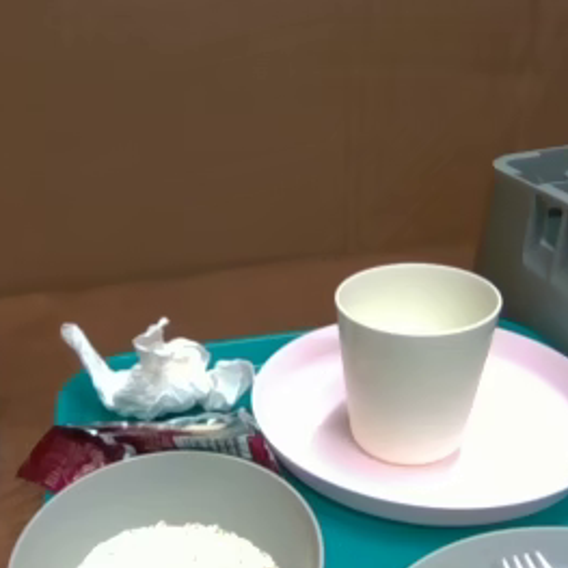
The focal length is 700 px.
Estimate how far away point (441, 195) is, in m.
0.609
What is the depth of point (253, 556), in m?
0.300
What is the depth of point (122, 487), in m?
0.314
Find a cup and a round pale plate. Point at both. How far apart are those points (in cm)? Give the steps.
Cup: pixel (415, 307), depth ≈ 36.1 cm
Round pale plate: pixel (541, 426), depth ≈ 37.4 cm
Offset in the image plane ≈ 9.5 cm
Depth offset = 37.4 - 36.1 = 1.3 cm
Straight-line distance = √(offset in the image plane² + depth offset²) = √(9.5² + 1.3²) = 9.6 cm
